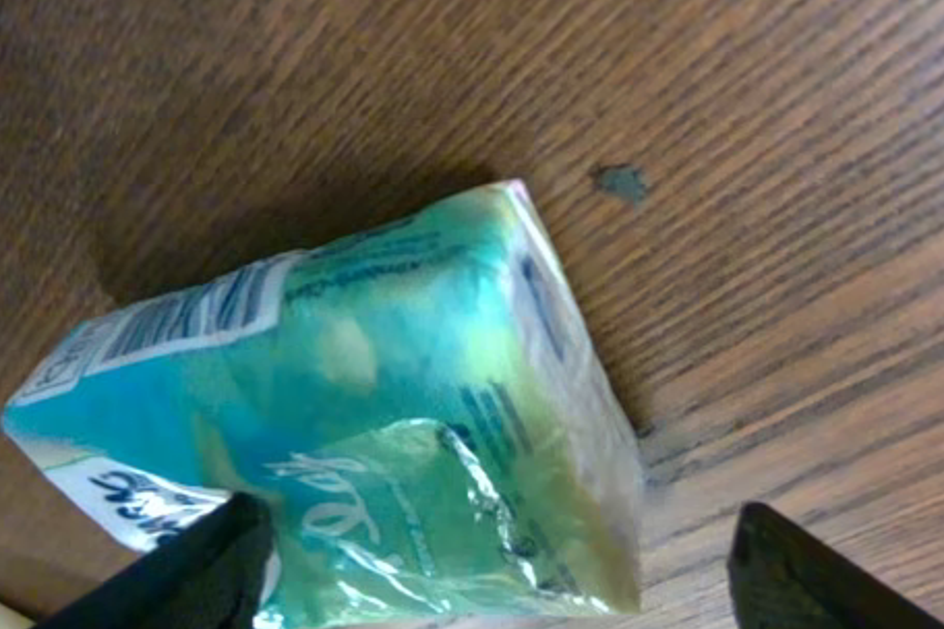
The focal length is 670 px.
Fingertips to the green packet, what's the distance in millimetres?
33mm
